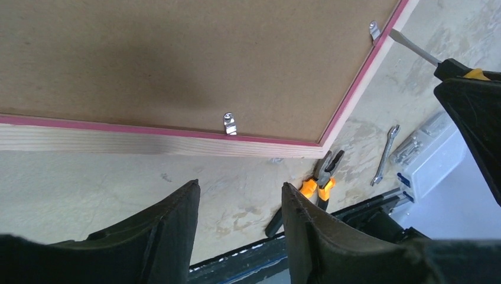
**distance left right from fingers to the yellow tool handle at (324, 191)?**
right: 9.8 cm

**How distant is the wrench at (395, 128) from the gripper fingertips?**
29.5 cm

**In the approach direction, what's the distance between the fingertips and the yellow tool handle at (324, 191)?**
9.0 cm

